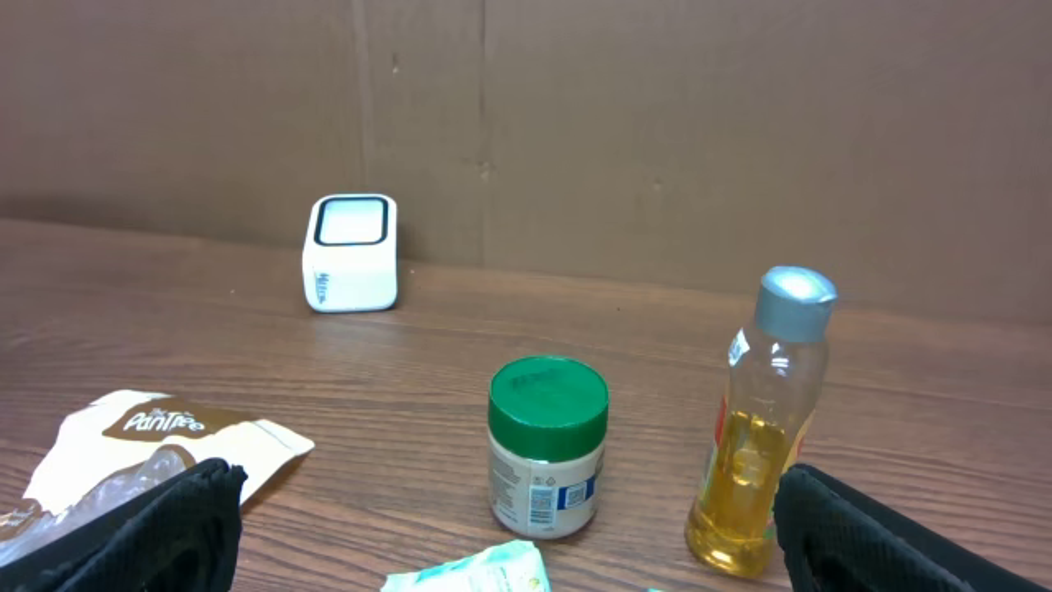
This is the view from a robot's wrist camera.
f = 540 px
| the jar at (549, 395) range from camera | 11.2 in |
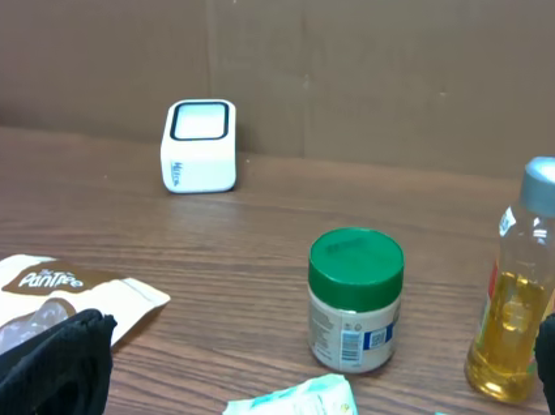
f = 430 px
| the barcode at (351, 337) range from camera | 11.0 in |
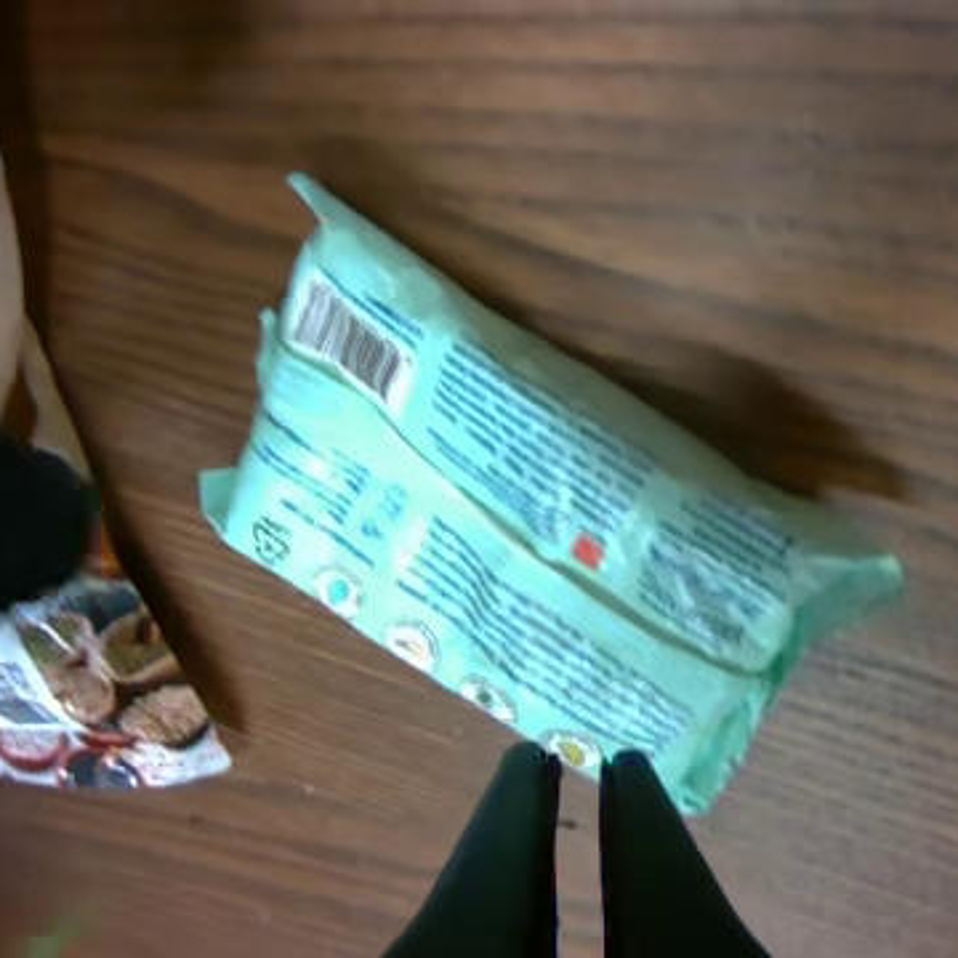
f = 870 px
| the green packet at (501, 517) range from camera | 6.2 in |
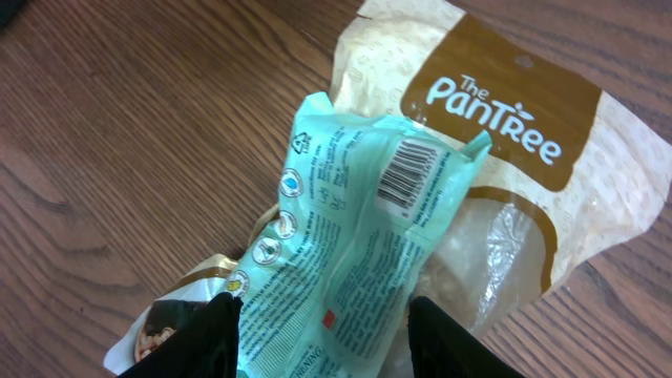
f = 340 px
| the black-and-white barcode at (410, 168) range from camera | 4.6 in |
